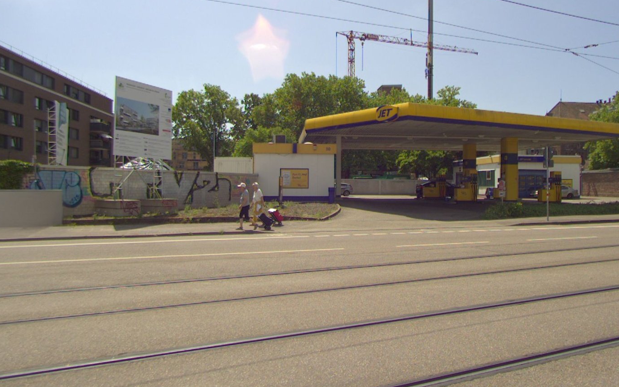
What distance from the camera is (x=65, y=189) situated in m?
17.0

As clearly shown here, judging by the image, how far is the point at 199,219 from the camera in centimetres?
1687

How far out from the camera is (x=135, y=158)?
62.8 ft

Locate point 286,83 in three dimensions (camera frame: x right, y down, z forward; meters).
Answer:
(-3.61, -16.91, 70.45)

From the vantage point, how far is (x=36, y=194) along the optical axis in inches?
574

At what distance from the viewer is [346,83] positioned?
68.2 metres

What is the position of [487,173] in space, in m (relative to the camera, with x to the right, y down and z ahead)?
(20.28, -2.23, 50.43)

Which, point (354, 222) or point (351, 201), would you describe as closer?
point (354, 222)

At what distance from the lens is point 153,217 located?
16.7 metres

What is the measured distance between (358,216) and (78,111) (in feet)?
224

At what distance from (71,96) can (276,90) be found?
32680mm

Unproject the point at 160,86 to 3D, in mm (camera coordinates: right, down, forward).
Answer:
(-6565, -4504, 19393)

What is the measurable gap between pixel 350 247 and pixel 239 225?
249 inches

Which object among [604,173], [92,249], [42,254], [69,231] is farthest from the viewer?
[604,173]

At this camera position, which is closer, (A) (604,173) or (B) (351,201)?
(B) (351,201)

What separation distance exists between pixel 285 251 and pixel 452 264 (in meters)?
3.34

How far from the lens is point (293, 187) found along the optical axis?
92.5 ft

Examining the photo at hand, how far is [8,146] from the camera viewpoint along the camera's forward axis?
55.3m

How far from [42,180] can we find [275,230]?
899 cm

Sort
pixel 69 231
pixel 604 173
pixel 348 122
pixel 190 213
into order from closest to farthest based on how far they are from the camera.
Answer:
pixel 69 231
pixel 190 213
pixel 348 122
pixel 604 173

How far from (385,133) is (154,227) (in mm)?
23745

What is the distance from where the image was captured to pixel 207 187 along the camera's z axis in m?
23.4
